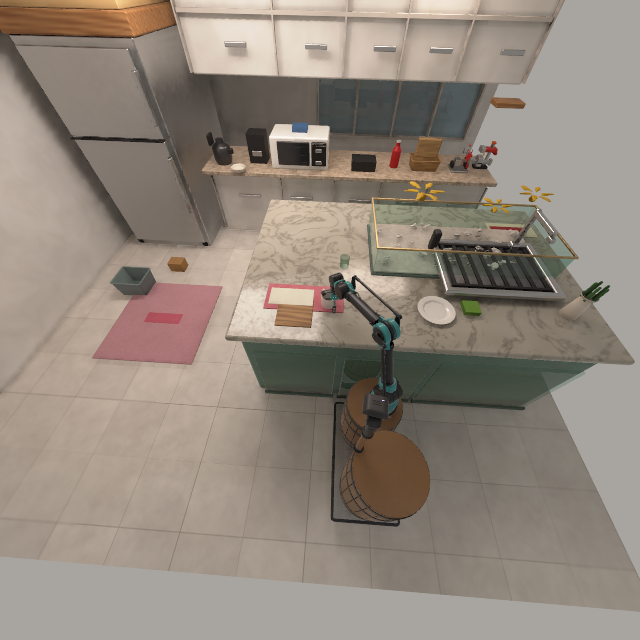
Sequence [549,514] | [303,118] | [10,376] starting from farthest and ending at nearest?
[303,118], [10,376], [549,514]

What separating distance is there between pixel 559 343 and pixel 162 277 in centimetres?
405.1

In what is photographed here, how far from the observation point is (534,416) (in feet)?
7.91

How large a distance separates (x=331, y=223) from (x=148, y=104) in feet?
6.48

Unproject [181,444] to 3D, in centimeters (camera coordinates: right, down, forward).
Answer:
(-117.0, 105.1, 223.0)

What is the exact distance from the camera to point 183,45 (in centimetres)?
269.5

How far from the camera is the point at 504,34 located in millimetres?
2531

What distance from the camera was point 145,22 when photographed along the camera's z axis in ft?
7.36

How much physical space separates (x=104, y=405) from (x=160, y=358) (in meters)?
0.59

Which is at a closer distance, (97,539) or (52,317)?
(97,539)

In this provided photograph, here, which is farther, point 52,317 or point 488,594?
point 52,317

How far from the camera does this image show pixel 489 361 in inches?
73.29

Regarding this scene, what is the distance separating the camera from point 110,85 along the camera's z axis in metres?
2.38

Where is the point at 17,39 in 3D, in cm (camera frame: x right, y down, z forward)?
(-253.6, -235.2, 221.4)

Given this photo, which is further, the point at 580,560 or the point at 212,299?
the point at 212,299

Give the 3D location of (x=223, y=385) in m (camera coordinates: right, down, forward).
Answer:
(-0.932, 0.633, 2.550)

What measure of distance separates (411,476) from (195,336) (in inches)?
97.52

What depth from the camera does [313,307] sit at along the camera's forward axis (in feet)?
6.15

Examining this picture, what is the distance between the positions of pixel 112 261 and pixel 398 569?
455.4 centimetres

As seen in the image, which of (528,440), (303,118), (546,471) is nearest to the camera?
(546,471)

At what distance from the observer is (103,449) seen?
2199 mm

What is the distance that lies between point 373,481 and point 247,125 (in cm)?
512.8

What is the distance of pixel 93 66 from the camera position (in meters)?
2.28
